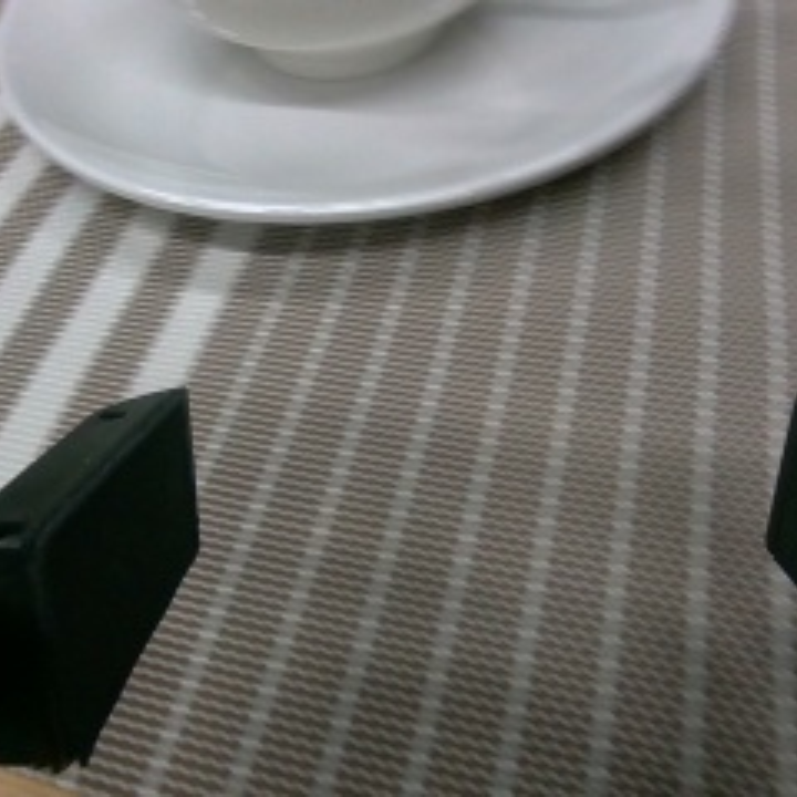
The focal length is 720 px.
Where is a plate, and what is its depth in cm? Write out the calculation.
Location: (370, 151)
Edges: (11, 111), (662, 111)
Apparent span = 662 - 11 = 651 px
Physical span: about 15.5 cm
Distance from the camera = focal length * physical span / apparent span = 720 * 15.5 / 651 = 17.1 cm
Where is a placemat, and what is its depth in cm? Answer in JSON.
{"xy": [506, 479], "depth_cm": 13.0}
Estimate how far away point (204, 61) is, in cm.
20.4
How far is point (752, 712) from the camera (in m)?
0.11
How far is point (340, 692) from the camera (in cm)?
11.2
